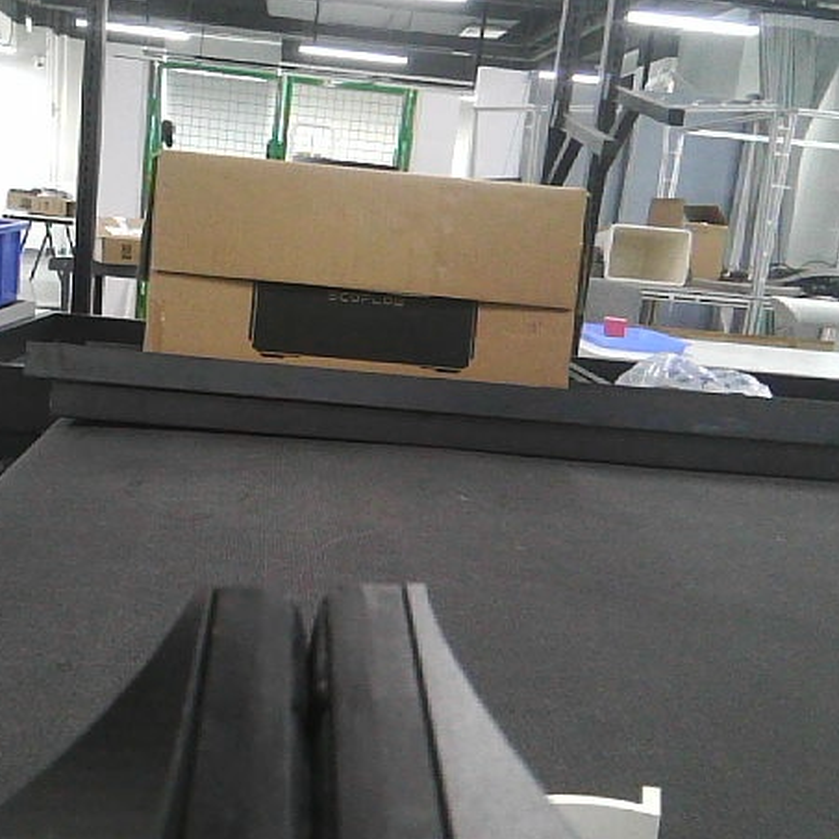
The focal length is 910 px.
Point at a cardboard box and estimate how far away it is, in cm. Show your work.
Position in the image: (299, 263)
Edge pixels: (152, 250), (574, 290)
Size in pixels = sqrt((574 - 152)^2 + (290 - 250)^2) = 424 px
True size: about 44.6 cm
Depth = focal length * true size / size in pixels = 910 * 44.6 / 424 = 95.7 cm
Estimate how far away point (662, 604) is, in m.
0.62
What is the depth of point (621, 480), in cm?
91.2
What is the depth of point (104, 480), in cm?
78.5
